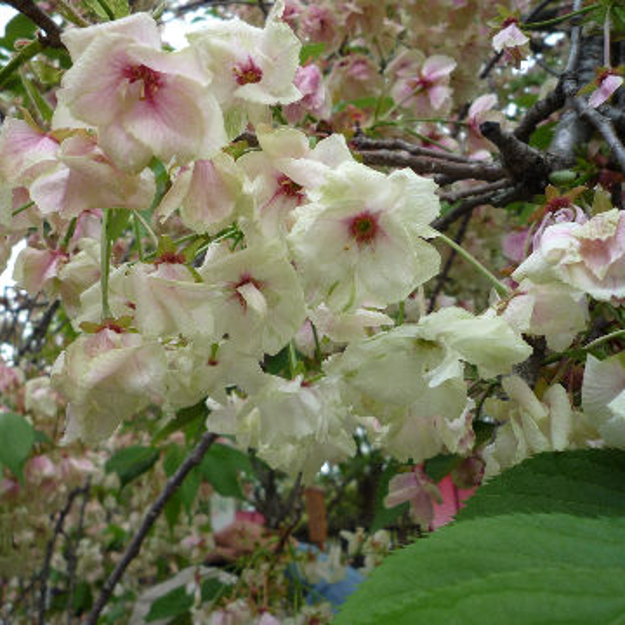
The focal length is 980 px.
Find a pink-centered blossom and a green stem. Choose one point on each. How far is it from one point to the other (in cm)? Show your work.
Pink-centered blossom: at (141, 94), depth ≈ 25.5 cm
Green stem: at (105, 264), depth ≈ 27.7 cm
Difference in the image plane ≈ 4.5 cm
Depth difference = 27.7 - 25.5 = 2.2 cm
Straight-line distance = √(difference in the image plane² + depth difference²) = √(4.5² + 2.2²) = 5.0 cm
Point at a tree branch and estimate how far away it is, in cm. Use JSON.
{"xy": [434, 165], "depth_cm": 39.1}
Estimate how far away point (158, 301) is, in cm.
27.2
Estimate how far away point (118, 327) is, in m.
0.285
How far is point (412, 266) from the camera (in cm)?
26.5
